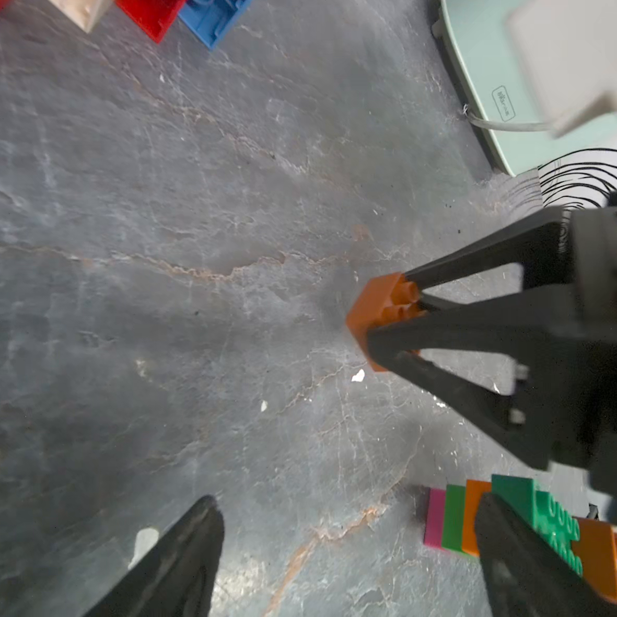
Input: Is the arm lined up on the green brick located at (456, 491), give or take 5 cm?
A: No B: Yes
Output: A
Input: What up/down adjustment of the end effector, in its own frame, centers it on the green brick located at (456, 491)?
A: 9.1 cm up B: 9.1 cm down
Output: B
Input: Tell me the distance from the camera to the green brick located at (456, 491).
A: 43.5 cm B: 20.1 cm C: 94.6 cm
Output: B
